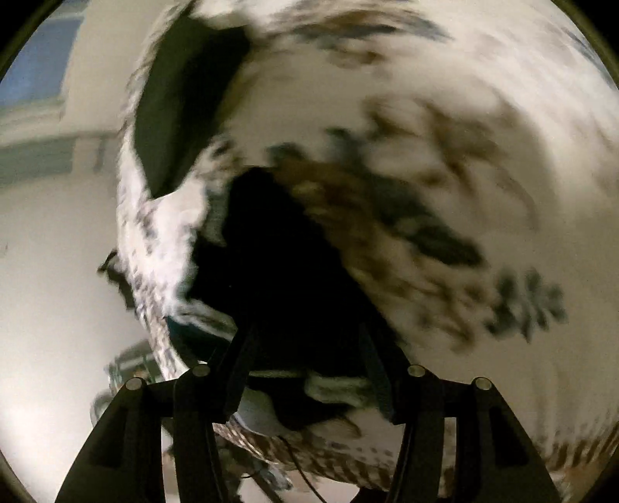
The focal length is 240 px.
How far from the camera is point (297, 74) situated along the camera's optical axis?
14.8 cm

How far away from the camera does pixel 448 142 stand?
97 millimetres

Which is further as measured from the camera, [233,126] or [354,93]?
[233,126]

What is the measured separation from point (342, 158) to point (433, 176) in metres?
0.06

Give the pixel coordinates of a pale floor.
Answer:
[50, 279]

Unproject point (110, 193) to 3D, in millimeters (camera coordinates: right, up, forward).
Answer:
(-1711, 579, 1456)

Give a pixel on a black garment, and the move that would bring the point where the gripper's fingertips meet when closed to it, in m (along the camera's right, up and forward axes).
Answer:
(279, 255), offset (-0.023, 0.041, 0.048)

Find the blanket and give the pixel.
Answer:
(483, 96)

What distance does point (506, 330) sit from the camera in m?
0.09

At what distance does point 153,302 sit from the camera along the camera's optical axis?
0.47m

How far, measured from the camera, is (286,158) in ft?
0.55

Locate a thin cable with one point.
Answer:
(305, 477)

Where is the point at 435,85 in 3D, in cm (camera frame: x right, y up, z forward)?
(7.2, 9.9, 9.3)

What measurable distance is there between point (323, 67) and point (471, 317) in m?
0.19

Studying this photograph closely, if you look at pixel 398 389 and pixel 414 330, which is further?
pixel 414 330

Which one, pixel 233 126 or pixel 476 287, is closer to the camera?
pixel 476 287

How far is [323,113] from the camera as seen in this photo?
141 millimetres

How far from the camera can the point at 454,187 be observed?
10.0 centimetres

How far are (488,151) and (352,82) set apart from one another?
95mm

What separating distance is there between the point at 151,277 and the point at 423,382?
54.5cm

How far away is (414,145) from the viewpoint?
4.30 inches
